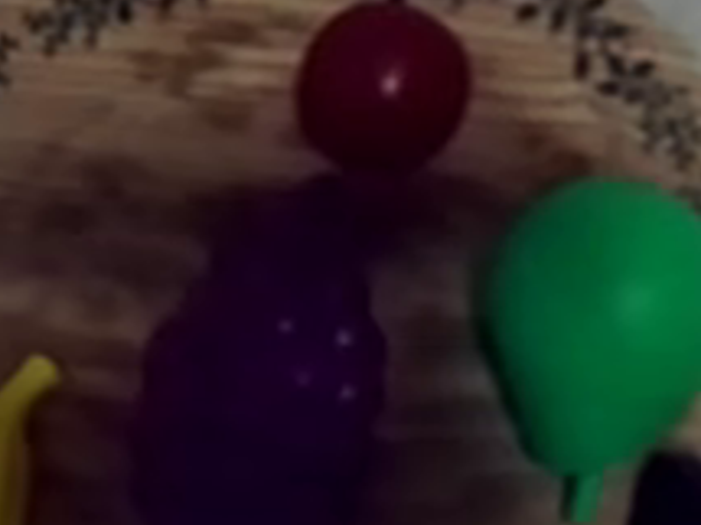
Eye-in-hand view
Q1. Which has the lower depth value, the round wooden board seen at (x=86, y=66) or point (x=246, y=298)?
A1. The closer one is point (x=246, y=298).

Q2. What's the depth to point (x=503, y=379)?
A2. Its depth is about 0.326 m.

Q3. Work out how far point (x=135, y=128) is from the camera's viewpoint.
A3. Around 0.372 m.

